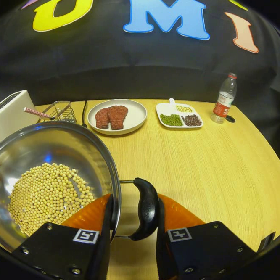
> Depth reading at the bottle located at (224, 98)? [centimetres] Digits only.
39.6
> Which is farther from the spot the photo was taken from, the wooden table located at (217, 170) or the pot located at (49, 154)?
wooden table
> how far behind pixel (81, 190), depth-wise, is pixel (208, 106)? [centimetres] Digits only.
37.8
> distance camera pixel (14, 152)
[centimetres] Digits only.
18.1
